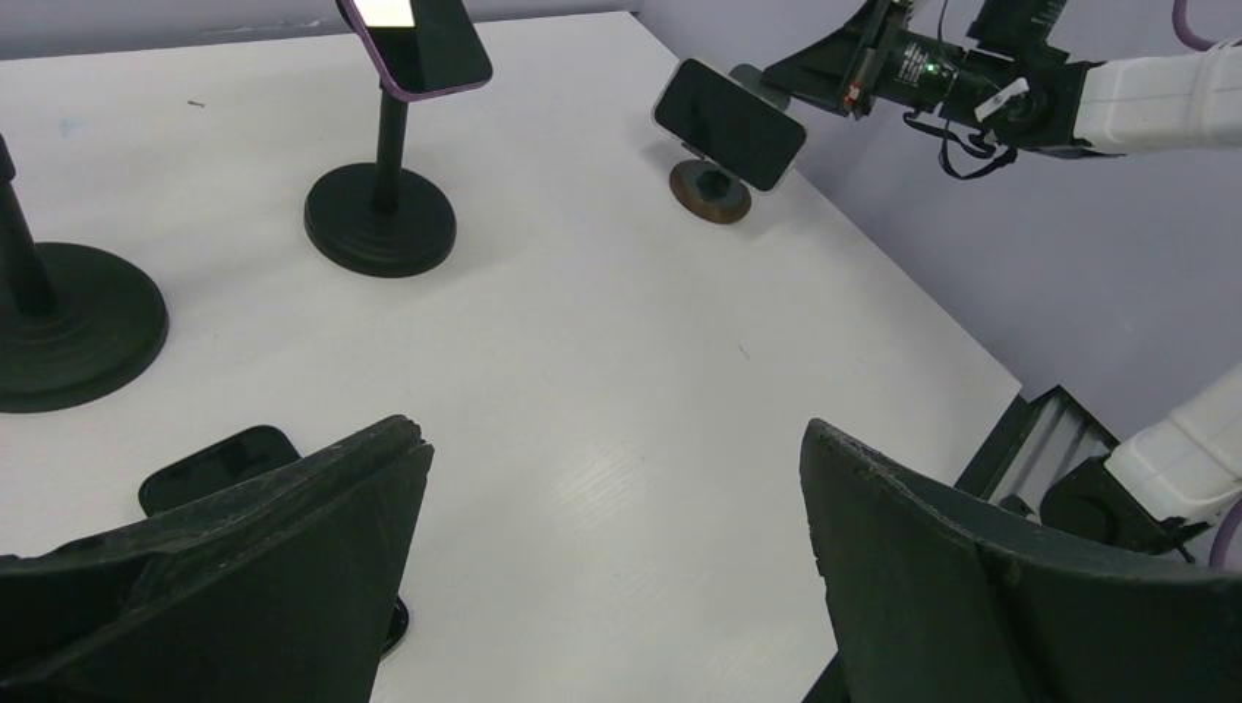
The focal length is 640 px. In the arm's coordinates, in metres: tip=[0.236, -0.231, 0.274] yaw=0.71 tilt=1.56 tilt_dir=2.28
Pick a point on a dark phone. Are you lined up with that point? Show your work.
Dark phone: at (257, 450)
Going straight down, the gripper lands at: (450, 672)
Gap right in the image ≈ -0.132 m
Gap up in the image ≈ 0.101 m
Image right, in the arm's axes = (cos(yaw), sin(yaw)) = (cos(0.71), sin(0.71)) = (0.758, 0.652)
Image up, in the arm's axes = (-sin(yaw), cos(yaw)) = (-0.652, 0.758)
Move = gap right × image right + gap up × image up = -0.132 × (0.758, 0.652) + 0.101 × (-0.652, 0.758) = (-0.166, -0.010) m
Goal = tip + move = (0.236, -0.231) + (-0.166, -0.010) = (0.070, -0.241) m
Distance to move = √((-0.166)² + (-0.010)²) = 0.166 m
Lined up (within 0.02 m)? 0.166 ≥ 0.02, so no
